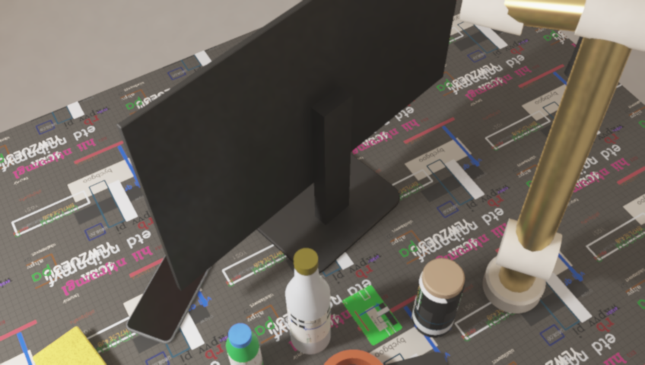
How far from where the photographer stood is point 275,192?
41.17 inches

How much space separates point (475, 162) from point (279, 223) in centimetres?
36.1

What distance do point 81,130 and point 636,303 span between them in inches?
38.76

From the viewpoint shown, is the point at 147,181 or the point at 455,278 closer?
the point at 147,181

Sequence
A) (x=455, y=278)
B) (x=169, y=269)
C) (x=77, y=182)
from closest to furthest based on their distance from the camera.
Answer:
(x=455, y=278)
(x=169, y=269)
(x=77, y=182)

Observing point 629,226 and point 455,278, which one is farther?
point 629,226

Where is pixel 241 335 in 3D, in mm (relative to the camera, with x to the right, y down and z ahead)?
(-108, 204, 963)

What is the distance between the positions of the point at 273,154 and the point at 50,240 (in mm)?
451

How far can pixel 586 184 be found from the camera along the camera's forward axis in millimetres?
1237

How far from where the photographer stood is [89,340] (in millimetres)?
1082

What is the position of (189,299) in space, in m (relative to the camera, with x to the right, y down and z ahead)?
(-0.204, 0.179, 1.110)

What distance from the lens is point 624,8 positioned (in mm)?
745

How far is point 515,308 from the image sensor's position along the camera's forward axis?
1.08 metres

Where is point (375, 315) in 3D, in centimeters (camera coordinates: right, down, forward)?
(8.0, 20.2, 109.9)

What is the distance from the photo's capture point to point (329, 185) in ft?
3.62

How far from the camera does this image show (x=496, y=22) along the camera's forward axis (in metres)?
0.85

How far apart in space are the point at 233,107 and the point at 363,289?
1.355 feet

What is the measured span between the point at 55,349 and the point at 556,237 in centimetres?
72.6

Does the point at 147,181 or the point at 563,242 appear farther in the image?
the point at 563,242

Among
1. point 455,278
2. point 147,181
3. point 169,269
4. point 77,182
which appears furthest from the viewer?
point 77,182

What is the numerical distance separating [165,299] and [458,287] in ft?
1.47

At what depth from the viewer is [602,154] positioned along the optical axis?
50.12 inches

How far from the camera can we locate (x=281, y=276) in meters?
1.14
